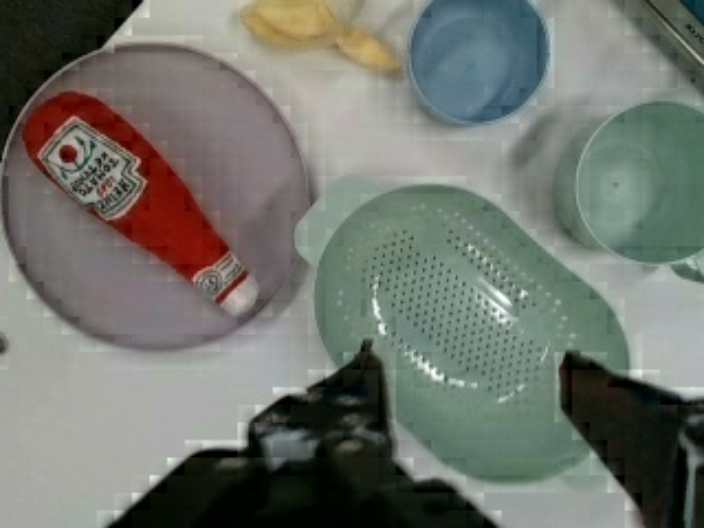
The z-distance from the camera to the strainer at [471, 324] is 51.2cm.
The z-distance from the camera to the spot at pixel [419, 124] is 58.5cm.
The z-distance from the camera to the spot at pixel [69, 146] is 50.7cm.
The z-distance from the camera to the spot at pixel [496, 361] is 51.1cm.
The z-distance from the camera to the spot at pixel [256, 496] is 10.2cm.
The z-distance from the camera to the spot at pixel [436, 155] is 58.5cm.
